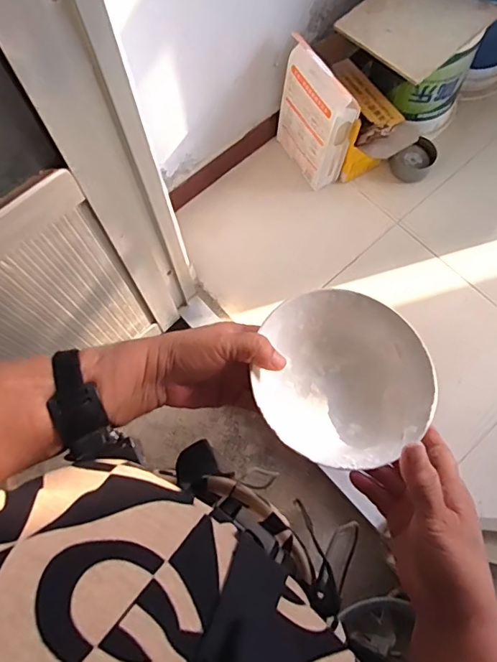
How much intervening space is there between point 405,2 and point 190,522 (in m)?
1.489

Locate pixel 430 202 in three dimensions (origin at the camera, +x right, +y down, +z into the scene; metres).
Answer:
(0.607, -0.429, 1.569)

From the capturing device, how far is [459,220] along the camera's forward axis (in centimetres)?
153.6

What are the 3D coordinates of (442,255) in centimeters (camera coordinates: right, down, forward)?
(61.1, -23.8, 148.2)

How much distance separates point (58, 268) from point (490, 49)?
163.8 centimetres

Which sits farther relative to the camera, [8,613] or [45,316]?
[45,316]

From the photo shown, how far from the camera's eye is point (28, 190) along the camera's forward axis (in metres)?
0.685

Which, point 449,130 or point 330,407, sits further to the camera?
point 449,130

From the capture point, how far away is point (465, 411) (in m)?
1.337

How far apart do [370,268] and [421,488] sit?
1233mm

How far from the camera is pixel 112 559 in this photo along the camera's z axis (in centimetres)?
22.4

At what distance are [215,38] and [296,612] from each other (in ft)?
4.343

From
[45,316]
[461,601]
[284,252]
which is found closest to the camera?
[461,601]

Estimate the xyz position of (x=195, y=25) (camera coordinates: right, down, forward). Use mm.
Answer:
(-129, -745, 1148)

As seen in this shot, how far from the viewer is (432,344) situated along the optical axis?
1.420 m

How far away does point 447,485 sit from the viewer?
35.4 centimetres

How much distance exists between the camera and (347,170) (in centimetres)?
156.5

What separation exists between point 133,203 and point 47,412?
2.053 feet

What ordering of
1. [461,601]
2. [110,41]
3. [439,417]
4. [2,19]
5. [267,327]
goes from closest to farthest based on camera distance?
[461,601], [267,327], [2,19], [110,41], [439,417]

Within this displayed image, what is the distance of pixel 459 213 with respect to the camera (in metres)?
1.547

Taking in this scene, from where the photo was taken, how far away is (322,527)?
1.237 metres

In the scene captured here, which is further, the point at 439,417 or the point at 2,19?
the point at 439,417

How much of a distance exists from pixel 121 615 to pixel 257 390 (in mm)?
196
